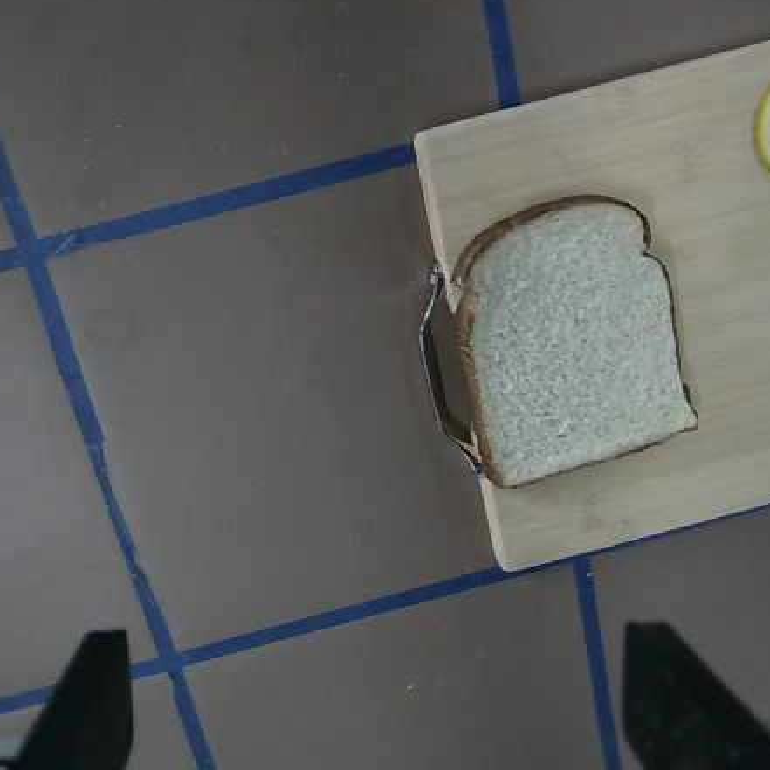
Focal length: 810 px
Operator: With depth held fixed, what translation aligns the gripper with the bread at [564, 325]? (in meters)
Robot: To line the gripper up with the bread at [564, 325], it should move 0.108 m right and 0.044 m up.
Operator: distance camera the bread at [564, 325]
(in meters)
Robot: The camera sees the bread at [564, 325] at a depth of 0.387 m.
